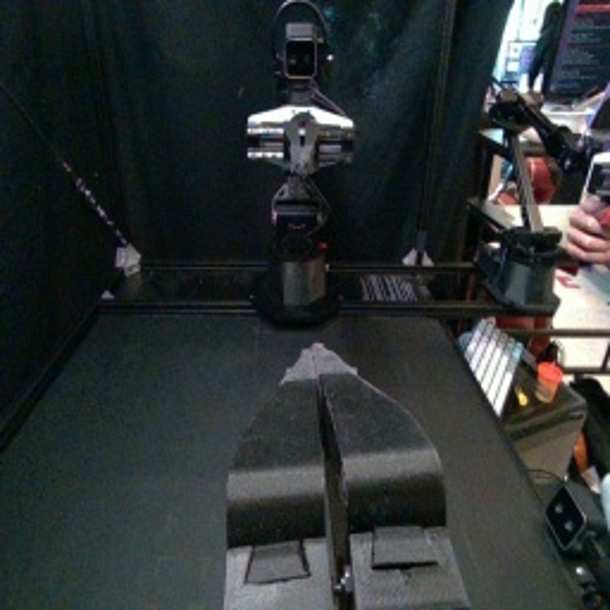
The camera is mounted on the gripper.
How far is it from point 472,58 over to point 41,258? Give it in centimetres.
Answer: approx 93.1 cm
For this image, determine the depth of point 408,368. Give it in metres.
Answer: Roughly 0.656 m.
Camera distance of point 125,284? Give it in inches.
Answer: That's 33.7 in.
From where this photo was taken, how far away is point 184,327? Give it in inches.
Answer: Its depth is about 28.5 in.
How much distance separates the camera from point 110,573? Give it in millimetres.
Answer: Depth: 393 mm.
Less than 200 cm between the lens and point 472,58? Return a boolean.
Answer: true
